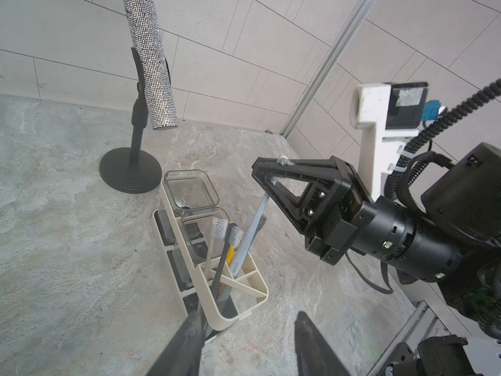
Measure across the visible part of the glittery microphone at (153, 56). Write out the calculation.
Real size ~ 3.1 cm
Endpoints: (140, 59), (163, 54)
Apparent size = sqrt((163 - 140)**2 + (59 - 54)**2) = 24 px
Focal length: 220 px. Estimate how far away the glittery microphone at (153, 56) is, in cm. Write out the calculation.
Depth = focal length * real size / apparent size = 220 * 3.1 / 24 = 28.4 cm
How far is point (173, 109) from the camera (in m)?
0.32
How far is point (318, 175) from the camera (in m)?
0.20
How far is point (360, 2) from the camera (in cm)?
65.7
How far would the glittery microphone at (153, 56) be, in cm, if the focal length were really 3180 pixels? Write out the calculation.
Depth = focal length * real size / apparent size = 3180 * 3.1 / 24 = 410.8 cm
